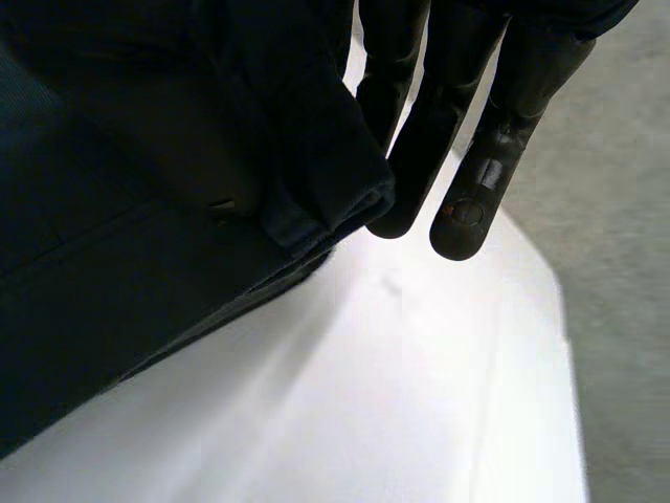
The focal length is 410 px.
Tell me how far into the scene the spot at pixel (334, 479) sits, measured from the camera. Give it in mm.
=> 192 millimetres
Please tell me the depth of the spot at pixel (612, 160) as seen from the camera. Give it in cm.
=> 55.0 centimetres
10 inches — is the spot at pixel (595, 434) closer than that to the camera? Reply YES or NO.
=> NO
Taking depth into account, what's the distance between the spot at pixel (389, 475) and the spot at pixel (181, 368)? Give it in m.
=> 0.122 metres
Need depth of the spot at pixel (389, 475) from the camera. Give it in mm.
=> 213 millimetres
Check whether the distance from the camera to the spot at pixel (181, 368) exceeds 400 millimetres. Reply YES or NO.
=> NO
